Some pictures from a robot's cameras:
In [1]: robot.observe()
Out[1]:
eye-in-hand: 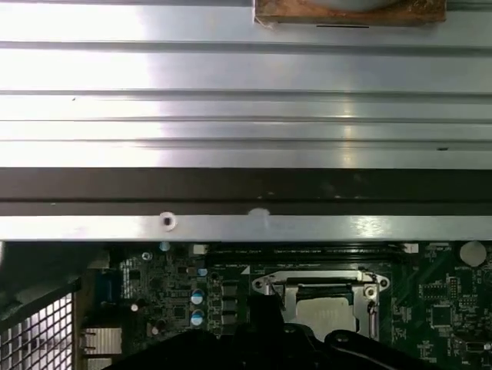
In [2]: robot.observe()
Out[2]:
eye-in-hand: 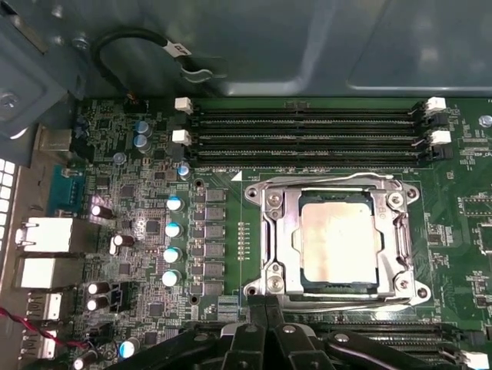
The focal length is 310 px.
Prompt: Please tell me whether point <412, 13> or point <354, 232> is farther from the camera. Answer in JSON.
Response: {"estimate": "point <354, 232>"}

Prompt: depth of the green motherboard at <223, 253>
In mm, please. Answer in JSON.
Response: {"estimate_mm": 170}

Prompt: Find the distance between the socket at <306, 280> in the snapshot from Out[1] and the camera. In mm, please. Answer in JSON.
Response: {"estimate_mm": 223}

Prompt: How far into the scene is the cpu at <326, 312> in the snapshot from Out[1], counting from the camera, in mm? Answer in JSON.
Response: {"estimate_mm": 217}

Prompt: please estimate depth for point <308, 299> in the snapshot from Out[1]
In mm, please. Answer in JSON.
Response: {"estimate_mm": 218}

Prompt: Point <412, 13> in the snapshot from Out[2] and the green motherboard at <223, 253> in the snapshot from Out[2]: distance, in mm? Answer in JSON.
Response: {"estimate_mm": 145}

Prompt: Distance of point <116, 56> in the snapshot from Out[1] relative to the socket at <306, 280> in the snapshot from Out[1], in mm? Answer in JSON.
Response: {"estimate_mm": 232}

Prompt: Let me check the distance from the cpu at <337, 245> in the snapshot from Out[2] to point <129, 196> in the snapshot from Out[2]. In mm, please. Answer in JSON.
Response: {"estimate_mm": 124}

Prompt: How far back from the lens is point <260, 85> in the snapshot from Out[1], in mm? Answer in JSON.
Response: {"estimate_mm": 252}

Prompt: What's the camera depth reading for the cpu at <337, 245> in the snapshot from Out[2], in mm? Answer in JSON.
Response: {"estimate_mm": 166}

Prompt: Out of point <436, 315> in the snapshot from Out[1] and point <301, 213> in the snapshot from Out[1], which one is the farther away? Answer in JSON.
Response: {"estimate": "point <436, 315> in the snapshot from Out[1]"}

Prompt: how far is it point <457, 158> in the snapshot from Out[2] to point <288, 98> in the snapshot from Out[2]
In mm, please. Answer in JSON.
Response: {"estimate_mm": 109}

